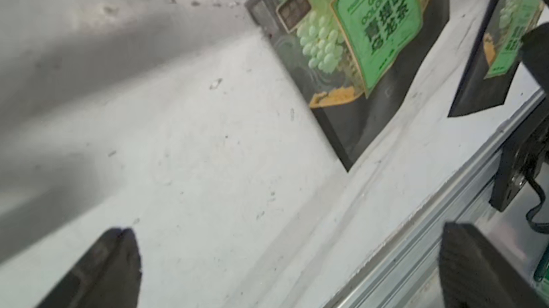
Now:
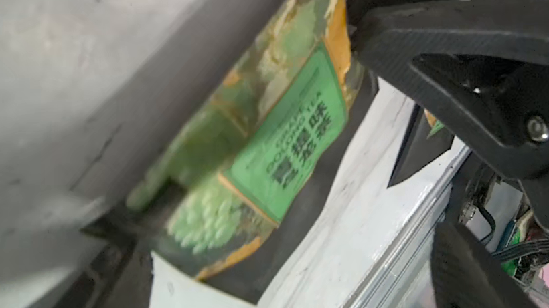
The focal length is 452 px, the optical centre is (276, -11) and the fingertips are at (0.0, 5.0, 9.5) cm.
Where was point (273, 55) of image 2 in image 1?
out of view
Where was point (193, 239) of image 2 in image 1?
[310, 51]
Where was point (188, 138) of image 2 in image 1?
out of view
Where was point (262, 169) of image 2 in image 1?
[358, 18]
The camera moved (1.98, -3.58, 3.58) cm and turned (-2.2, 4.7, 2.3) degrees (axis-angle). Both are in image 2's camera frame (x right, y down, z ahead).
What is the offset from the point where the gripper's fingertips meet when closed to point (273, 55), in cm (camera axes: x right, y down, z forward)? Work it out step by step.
Match in image 1: out of view, so can't triangulate
Depth by eye ~ 9.8 cm
Right of the camera = (x - centre x) * depth / focal length = (273 - 276) * 9.8 / 452 = -0.1 cm
Down from the camera = (y - centre y) * depth / focal length = (55 - (-11)) * 9.8 / 452 = 1.4 cm
Offset = (right, down, depth) - fingertips = (-0.1, 1.4, 9.8) - (0.0, 5.0, 9.5) = (-0.1, -3.6, 0.3) cm
Would closing now pinch that exact spot? no
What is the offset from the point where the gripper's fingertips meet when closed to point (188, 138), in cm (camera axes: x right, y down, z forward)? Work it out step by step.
Match in image 1: out of view, so can't triangulate
Depth by eye ~ 9.1 cm
Right of the camera ~ -1.8 cm
Down from the camera ~ 2.8 cm
Offset = (right, down, depth) - fingertips = (-1.8, 2.8, 9.1) - (0.0, 5.0, 9.5) = (-1.8, -2.2, -0.4) cm
Would closing now pinch that exact spot? no
